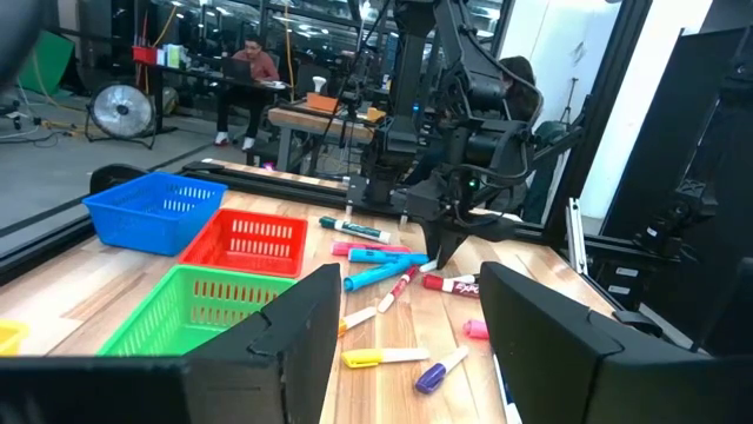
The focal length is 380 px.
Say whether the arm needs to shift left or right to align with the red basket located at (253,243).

left

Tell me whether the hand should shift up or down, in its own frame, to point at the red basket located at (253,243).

down

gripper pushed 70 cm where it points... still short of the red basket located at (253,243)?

no

